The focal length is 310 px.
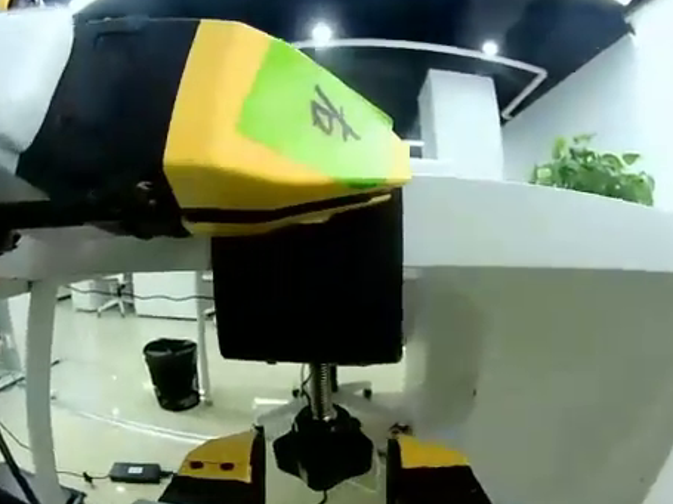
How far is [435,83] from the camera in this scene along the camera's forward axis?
2.825 m

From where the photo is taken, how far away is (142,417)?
104.0 centimetres

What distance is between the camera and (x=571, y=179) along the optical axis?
64.7 centimetres

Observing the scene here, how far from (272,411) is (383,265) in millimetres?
1245

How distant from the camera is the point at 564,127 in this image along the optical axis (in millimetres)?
2456

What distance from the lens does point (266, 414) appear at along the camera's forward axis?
3.602ft

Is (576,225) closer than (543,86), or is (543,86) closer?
(576,225)

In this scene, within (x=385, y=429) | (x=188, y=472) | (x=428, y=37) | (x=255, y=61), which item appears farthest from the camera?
(x=428, y=37)

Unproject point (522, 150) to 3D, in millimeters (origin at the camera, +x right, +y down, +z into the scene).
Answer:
(2401, -1391, 3392)

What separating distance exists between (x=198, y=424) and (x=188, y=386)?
0.209 meters

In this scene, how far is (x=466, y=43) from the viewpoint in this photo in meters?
2.449

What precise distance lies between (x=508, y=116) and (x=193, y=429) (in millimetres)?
4794

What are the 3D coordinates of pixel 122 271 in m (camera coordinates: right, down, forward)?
(-0.068, 0.004, 0.082)

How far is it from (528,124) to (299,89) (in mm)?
4288

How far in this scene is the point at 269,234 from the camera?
7.3 cm

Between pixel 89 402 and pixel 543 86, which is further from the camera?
pixel 543 86

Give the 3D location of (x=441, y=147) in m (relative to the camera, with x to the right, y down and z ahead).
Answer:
(1.025, -1.051, 2.838)

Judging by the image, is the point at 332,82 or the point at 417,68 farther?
the point at 417,68

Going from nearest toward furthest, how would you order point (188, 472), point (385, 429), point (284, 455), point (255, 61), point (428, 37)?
point (255, 61)
point (188, 472)
point (284, 455)
point (385, 429)
point (428, 37)

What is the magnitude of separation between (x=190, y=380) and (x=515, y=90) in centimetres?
429.9

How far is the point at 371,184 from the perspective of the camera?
0.171 feet

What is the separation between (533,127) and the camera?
3.073 metres

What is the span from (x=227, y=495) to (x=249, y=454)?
2.0cm
